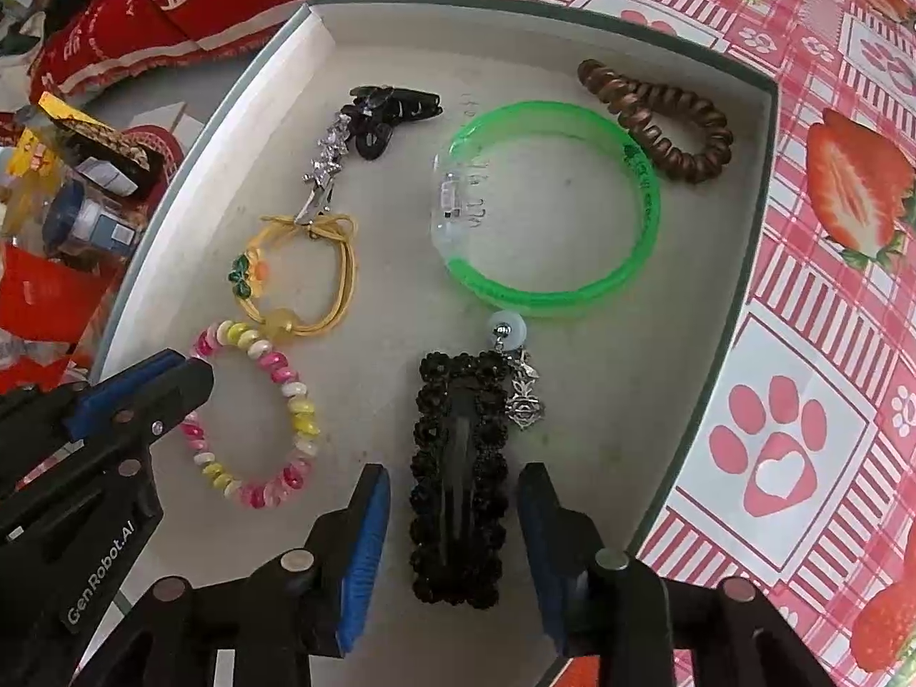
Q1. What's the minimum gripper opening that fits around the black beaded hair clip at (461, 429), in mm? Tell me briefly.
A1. The black beaded hair clip at (461, 429) measures 28 millimeters across.

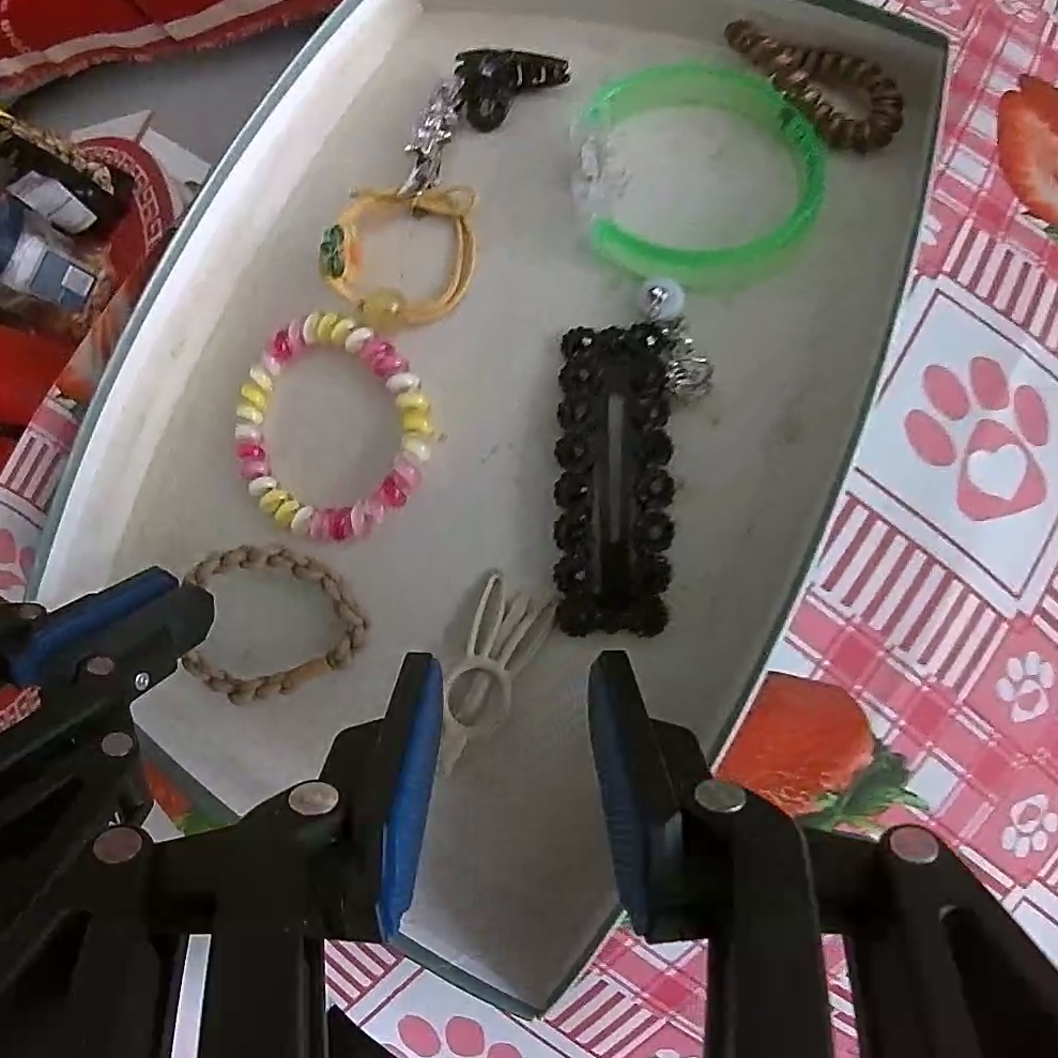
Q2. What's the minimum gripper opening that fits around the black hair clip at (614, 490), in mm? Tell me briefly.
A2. The black hair clip at (614, 490) measures 28 millimeters across.

